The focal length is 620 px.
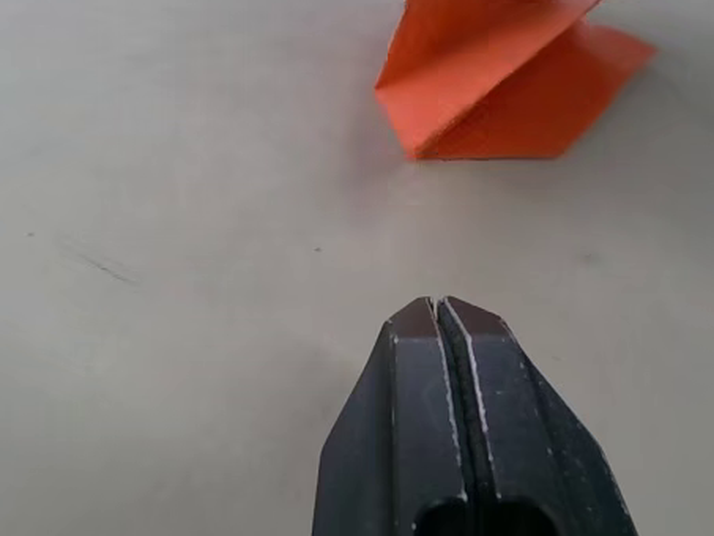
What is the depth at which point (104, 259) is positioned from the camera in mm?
147

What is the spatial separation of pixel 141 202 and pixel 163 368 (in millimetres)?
50

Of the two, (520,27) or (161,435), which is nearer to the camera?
(161,435)

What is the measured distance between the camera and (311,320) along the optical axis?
0.139 m

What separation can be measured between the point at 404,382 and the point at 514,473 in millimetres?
15

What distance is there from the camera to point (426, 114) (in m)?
0.176

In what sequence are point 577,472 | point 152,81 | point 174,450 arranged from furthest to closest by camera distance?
point 152,81
point 174,450
point 577,472

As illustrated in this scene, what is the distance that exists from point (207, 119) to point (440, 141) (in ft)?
0.222

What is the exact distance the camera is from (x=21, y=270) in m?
0.144

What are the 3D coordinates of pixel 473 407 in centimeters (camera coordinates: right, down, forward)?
(1.2, 1.5, 6.5)

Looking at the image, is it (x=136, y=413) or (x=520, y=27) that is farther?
(x=520, y=27)

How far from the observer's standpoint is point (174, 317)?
5.40 inches

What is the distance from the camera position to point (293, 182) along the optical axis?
6.60 inches

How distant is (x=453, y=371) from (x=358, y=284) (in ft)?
0.254

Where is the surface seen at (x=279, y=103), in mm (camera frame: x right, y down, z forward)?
(-23, -49, 188)

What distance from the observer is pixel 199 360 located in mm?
130

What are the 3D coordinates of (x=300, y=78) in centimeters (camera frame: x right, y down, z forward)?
(-1.8, -6.0, 19.7)

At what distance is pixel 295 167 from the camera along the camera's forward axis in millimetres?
171

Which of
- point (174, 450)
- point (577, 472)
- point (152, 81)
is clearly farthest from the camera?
point (152, 81)

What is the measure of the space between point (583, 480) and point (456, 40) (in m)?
0.162

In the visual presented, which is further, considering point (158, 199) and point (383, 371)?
point (158, 199)

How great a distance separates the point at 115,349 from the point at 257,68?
0.106m

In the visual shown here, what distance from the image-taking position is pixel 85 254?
0.484 feet
